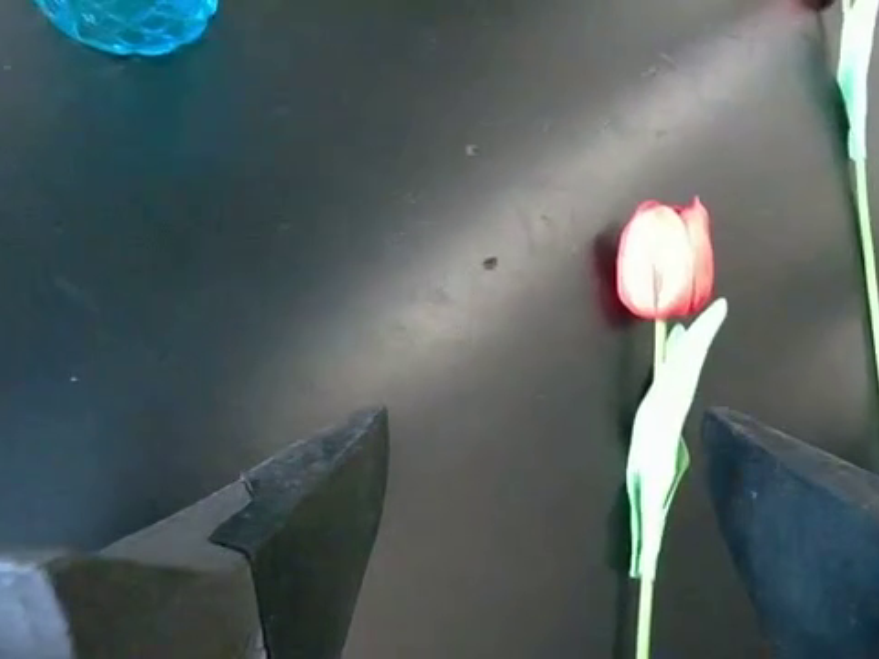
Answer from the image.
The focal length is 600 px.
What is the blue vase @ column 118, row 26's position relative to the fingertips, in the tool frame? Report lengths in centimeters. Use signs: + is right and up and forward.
(-12.3, +8.2, +9.7)
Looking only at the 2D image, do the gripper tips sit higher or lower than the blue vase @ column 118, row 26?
lower
